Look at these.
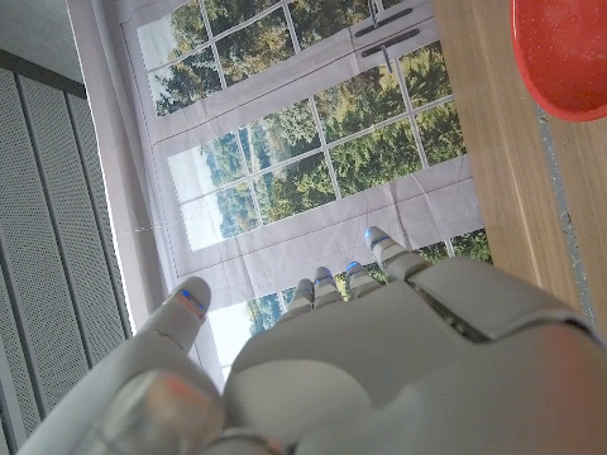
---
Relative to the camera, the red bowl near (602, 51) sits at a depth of 21.7cm.
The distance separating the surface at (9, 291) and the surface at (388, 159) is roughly 136.1cm.
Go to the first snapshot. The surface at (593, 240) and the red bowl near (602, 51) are 17.0cm apart.
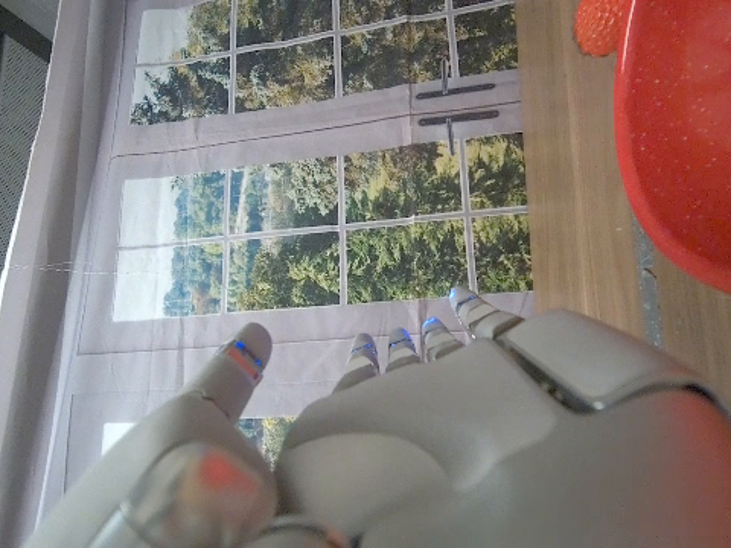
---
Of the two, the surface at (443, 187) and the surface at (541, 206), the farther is the surface at (443, 187).
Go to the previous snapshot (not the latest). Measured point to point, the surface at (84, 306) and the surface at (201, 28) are 118.9cm apart.
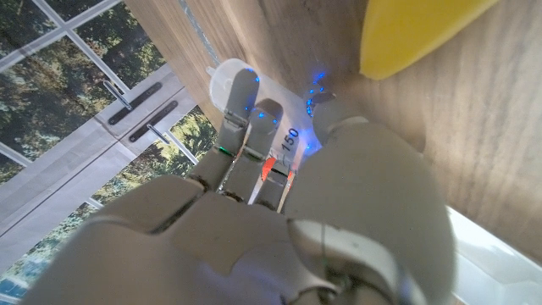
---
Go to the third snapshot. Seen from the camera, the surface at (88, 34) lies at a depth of 34.3cm.
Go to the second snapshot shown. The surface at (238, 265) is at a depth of 56.5cm.
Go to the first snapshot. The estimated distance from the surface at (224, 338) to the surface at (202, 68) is 61.5cm.
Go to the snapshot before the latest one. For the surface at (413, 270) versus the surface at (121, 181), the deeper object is the surface at (121, 181).
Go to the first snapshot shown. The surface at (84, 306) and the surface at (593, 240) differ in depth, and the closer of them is the surface at (593, 240).
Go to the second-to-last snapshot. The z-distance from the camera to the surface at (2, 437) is 55.4cm.
